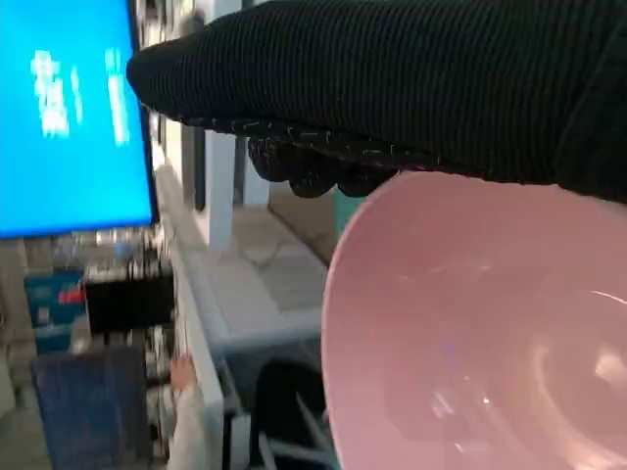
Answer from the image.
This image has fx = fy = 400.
Where along the depth axis is the bowl at pixel (480, 334), counting from the camera? Measure in cm. Round it.
Answer: 16 centimeters
